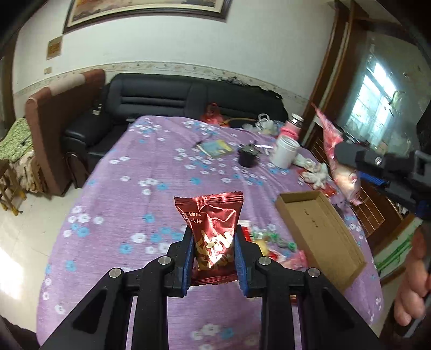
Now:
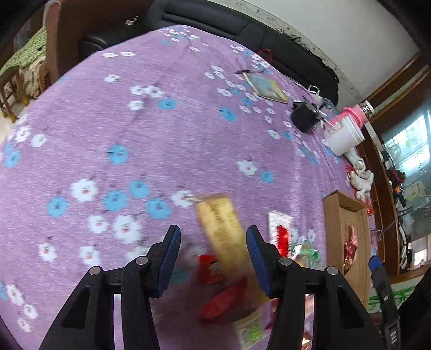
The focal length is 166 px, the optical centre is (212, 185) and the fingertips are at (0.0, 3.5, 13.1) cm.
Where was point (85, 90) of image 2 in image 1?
[114, 189]
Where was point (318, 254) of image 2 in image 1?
[278, 234]
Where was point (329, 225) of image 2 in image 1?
[284, 216]
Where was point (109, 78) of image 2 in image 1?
[124, 179]
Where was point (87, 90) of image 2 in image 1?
[115, 188]
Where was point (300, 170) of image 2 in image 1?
[250, 193]
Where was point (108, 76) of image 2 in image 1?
[122, 177]
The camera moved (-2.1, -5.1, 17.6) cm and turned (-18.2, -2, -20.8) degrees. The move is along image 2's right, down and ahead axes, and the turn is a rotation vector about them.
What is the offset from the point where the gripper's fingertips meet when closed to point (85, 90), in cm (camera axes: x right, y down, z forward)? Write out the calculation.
In image 1: (114, 189)
Lens distortion: too large to triangulate
Depth by eye ≈ 14.4 cm
Right of the camera ≈ -17.0 cm
Down from the camera ≈ -12.7 cm
Offset = (right, down, depth) − fingertips = (-17.0, -12.7, 14.4) − (0.0, 3.5, 13.1) = (-17.0, -16.2, 1.3) cm
Between the fingers? no
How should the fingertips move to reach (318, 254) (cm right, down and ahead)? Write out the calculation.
In image 1: (278, 234)
Lens distortion: too large to triangulate
Depth by eye ≈ 19.0 cm
Right of the camera ≈ 15.3 cm
Down from the camera ≈ 9.9 cm
Offset = (right, down, depth) − fingertips = (15.3, 9.9, 19.0) − (0.0, 3.5, 13.1) = (15.3, 6.4, 5.9) cm
Between the fingers? no
